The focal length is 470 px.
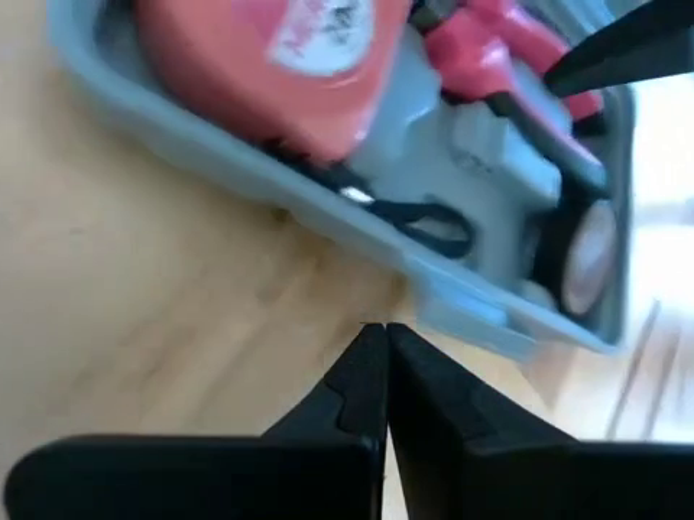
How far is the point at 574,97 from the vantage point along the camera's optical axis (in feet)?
0.584

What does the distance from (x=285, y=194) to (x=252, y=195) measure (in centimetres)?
1.3

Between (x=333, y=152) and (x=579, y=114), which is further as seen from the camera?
(x=579, y=114)

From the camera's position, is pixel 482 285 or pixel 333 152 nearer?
pixel 333 152

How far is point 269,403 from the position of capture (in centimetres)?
11.6

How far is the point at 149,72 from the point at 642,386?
0.270 metres

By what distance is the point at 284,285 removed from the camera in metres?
0.122

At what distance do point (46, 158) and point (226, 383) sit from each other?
2.42 inches

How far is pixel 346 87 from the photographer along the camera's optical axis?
4.22 inches

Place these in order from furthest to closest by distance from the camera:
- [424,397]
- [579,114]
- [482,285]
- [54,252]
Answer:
[579,114] → [482,285] → [54,252] → [424,397]

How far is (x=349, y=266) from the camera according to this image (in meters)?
0.136

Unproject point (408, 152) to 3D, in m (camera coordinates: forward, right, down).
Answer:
(0.136, 0.018, -0.031)

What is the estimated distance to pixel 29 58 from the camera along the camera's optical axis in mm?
90

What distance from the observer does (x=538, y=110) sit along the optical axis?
15.9cm

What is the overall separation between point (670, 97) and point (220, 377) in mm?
339

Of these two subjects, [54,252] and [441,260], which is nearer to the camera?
[54,252]

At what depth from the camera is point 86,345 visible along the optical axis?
91 millimetres

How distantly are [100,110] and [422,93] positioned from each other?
0.286ft

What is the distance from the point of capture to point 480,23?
0.486ft

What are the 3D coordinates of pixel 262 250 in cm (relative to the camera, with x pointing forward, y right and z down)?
(11.9, -2.2, -0.2)

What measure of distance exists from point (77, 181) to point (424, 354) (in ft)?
0.253

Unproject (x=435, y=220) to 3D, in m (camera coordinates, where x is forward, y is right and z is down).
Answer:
(0.139, 0.026, -0.012)

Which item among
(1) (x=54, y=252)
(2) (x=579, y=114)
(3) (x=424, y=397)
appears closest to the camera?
(3) (x=424, y=397)
